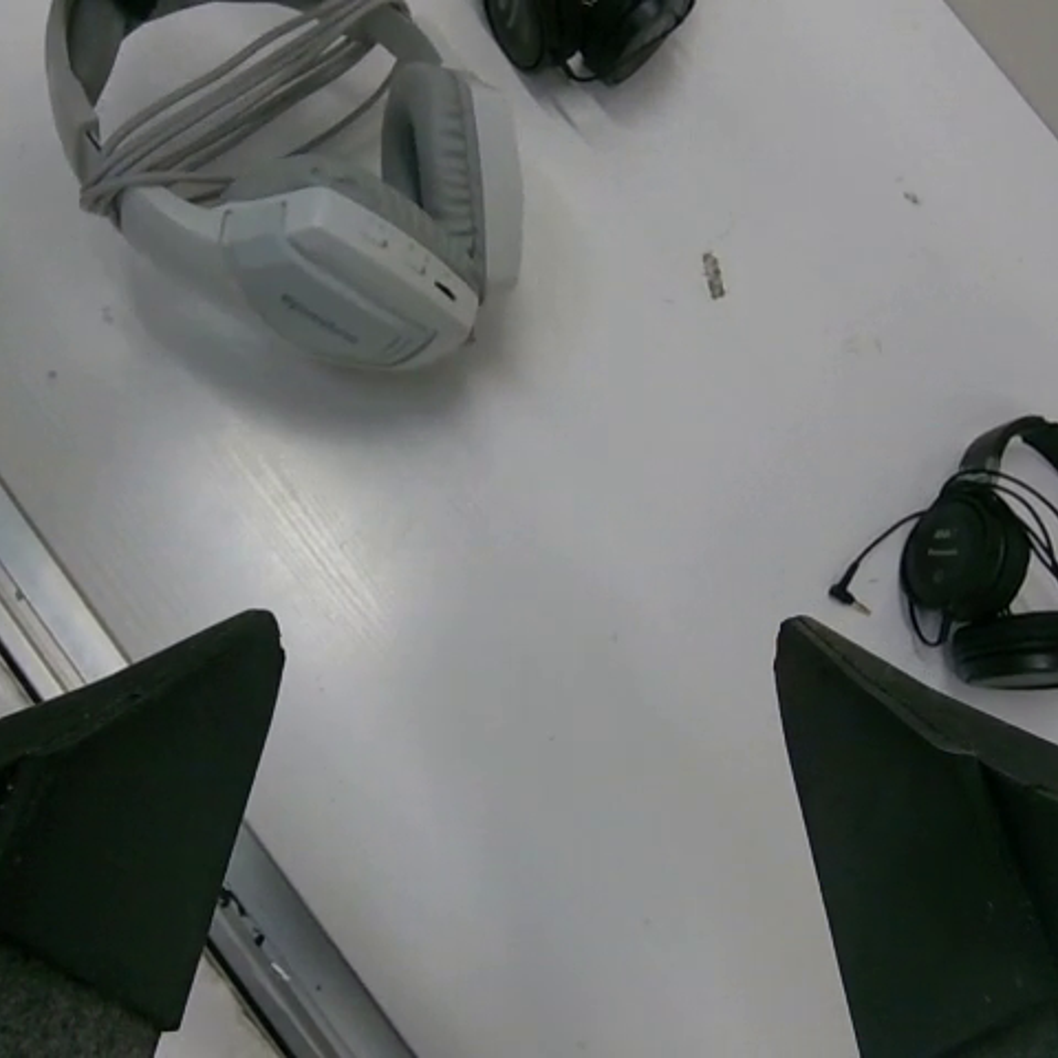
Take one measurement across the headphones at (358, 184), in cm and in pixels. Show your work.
True span ~ 18.5 cm
Endpoints: (82, 184), (521, 184)
Apparent span = 521 - 82 = 439 px
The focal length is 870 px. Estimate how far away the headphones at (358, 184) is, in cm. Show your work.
Distance from the camera = focal length * true span / apparent span = 870 * 18.5 / 439 = 36.7 cm
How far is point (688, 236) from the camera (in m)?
0.53
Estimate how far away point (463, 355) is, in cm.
47.4
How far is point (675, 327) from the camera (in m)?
0.51
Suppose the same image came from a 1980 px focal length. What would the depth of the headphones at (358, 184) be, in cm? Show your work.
Distance from the camera = focal length * true span / apparent span = 1980 * 18.5 / 439 = 83.4 cm
